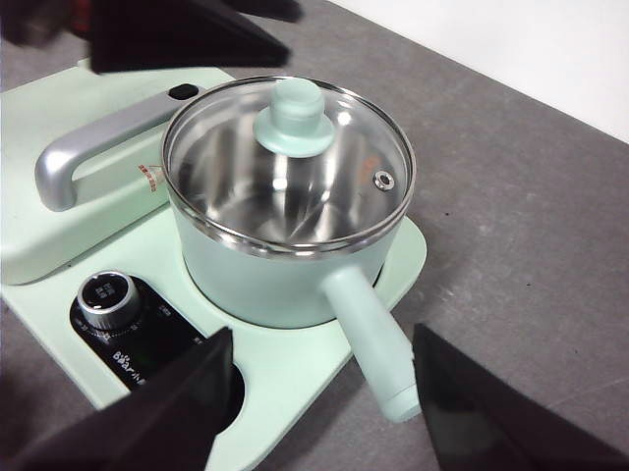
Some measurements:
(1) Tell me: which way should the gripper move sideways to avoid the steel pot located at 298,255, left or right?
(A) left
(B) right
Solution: (B) right
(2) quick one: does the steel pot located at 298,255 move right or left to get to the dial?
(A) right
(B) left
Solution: (B) left
